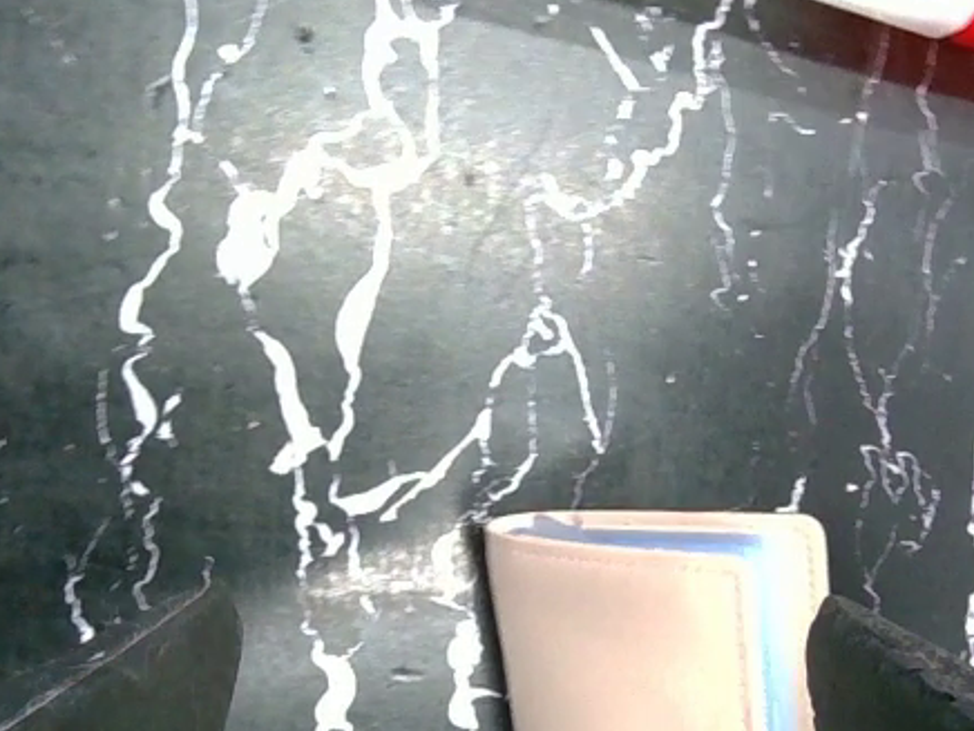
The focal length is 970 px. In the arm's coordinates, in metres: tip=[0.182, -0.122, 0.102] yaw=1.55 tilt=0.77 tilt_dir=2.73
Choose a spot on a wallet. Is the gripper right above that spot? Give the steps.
Wallet: pixel (655, 602)
Going straight down, the gripper lands at: (388, 511)
Error right in the picture: about 0.045 m
Error up in the picture: about -0.012 m
Picture right, in the arm's axes = (cos(yaw), sin(yaw)) = (cos(1.55), sin(1.55)) = (0.021, 1.000)
Picture up, in the arm's axes = (-sin(yaw), cos(yaw)) = (-1.000, 0.021)
Move = error right * picture right + error up * picture up = 0.045 * (0.021, 1.000) + (-0.012) * (-1.000, 0.021) = (0.013, 0.045) m
Goal = tip + move = (0.182, -0.122) + (0.013, 0.045) = (0.195, -0.077) m
Length of the move = sqrt(0.013^2 + 0.045^2) = 0.047 m
Lined up (within 0.02 m)? 0.047 >= 0.02, so no
